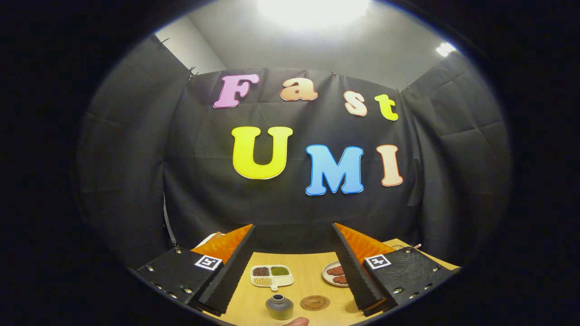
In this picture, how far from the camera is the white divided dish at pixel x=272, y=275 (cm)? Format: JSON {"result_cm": 43.6}
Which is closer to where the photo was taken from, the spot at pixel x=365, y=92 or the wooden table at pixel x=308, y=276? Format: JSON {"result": "wooden table at pixel x=308, y=276"}
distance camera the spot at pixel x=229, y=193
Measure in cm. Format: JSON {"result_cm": 67.6}
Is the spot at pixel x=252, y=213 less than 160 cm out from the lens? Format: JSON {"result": true}
